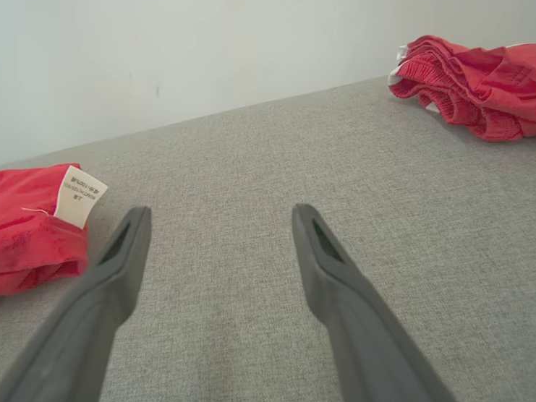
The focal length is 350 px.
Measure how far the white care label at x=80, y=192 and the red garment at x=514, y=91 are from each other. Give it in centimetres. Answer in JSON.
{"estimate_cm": 28.7}
